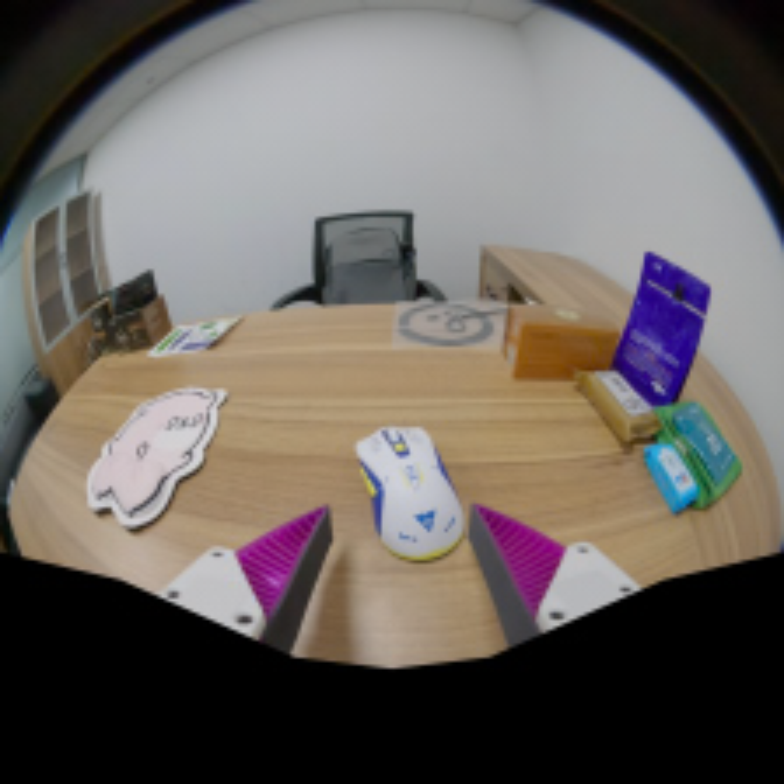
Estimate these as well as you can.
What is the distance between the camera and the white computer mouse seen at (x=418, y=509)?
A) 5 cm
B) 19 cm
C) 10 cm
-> B)
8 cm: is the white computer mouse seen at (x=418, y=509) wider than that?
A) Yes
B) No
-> B)
